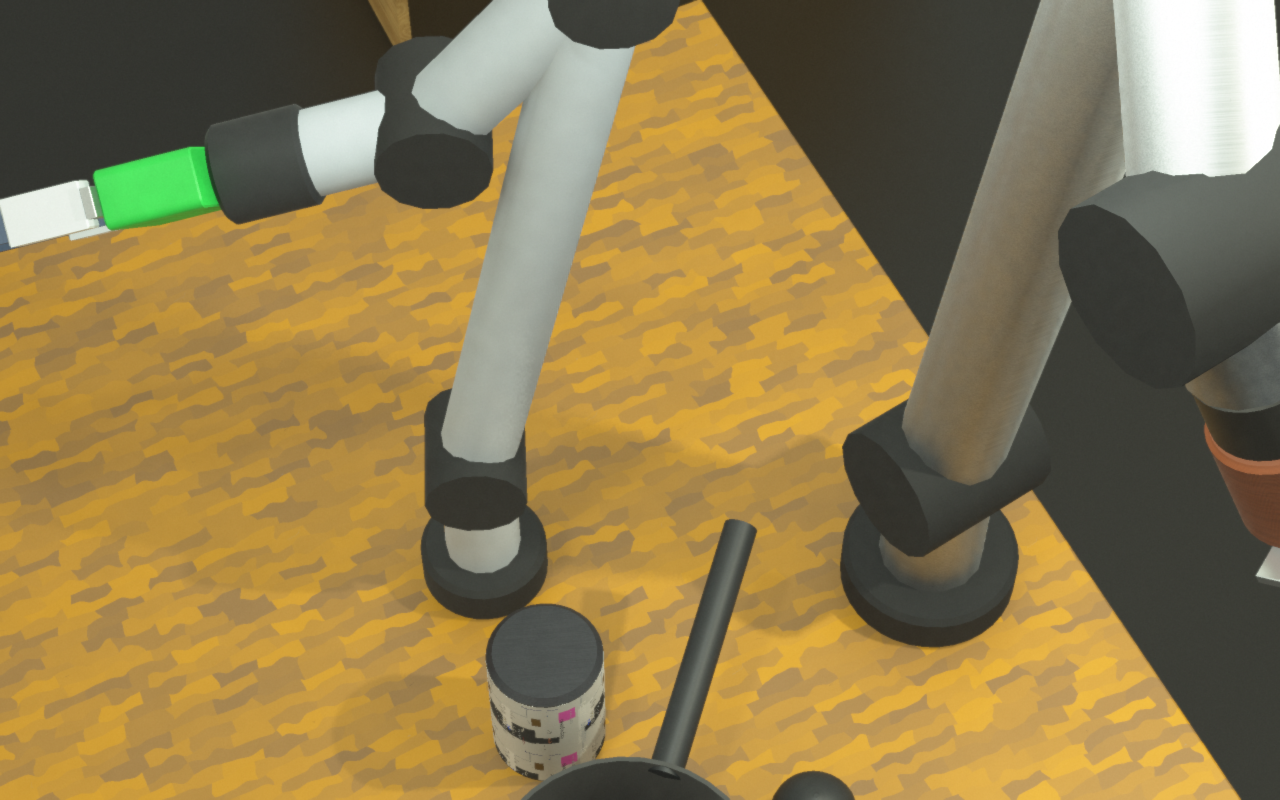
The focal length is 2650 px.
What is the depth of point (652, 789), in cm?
165.2
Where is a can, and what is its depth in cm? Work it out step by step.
Location: (546, 690)
Edge pixels: (489, 697), (604, 685)
Apparent span = √((604 − 489)² + (697 − 685)²) = 116 px
True span ≈ 7.3 cm
Depth = focal length × true span ÷ apparent span = 2650 × 7.3 ÷ 116 = 166.8 cm
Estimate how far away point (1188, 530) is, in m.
2.763
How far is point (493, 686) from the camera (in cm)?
165.1
